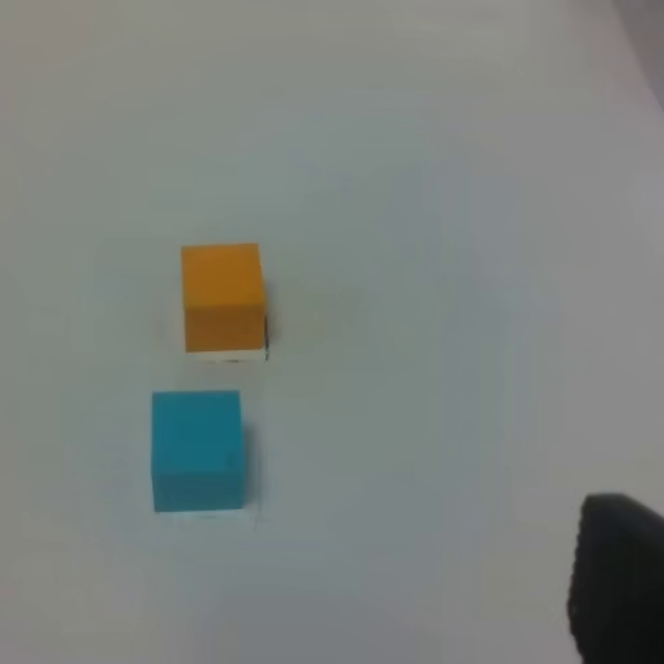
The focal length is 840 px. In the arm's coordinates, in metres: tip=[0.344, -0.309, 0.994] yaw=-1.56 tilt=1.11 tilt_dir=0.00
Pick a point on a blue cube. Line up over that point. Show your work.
Blue cube: at (198, 446)
Where the gripper would land: below the image
Offset right in the image ≈ -0.007 m
Offset up in the image ≈ 0.147 m
Image right, in the arm's axes = (cos(yaw), sin(yaw)) = (cos(-1.56), sin(-1.56)) = (0.011, -1.000)
Image up, in the arm's axes = (-sin(yaw), cos(yaw)) = (1.000, 0.011)
Move = offset right * image right + offset up * image up = -0.007 * (0.011, -1.000) + 0.147 * (1.000, 0.011) = (0.147, 0.009) m
New position = tip + move = (0.344, -0.309) + (0.147, 0.009) = (0.491, -0.300) m
Distance to move = sqrt(0.147^2 + 0.009^2) = 0.147 m
Lined up before the move (within 0.02 m)? 0.147 >= 0.02, so no
